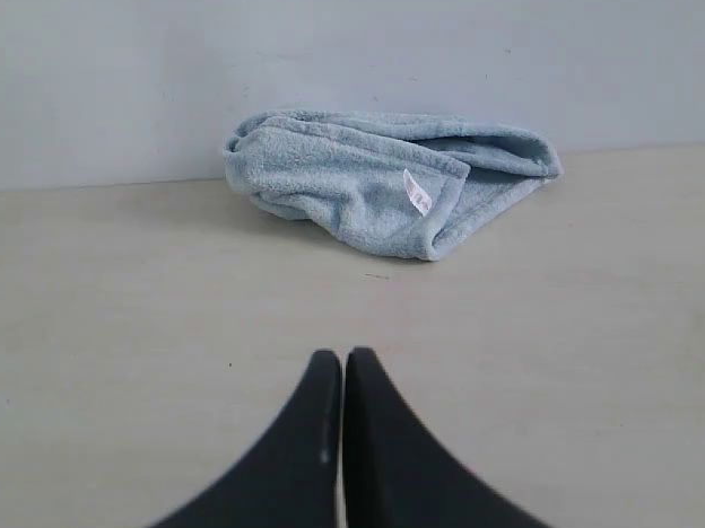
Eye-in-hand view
Operator: The spot at (473, 315) — depth (centimetres)? A rough figure will do.
Robot: 42
Operator: The spot at (159, 130) — depth (centimetres)? A rough figure will do.
Robot: 73
Operator: The spot at (616, 310) — depth (centimetres)? A rough figure will do.
Robot: 40
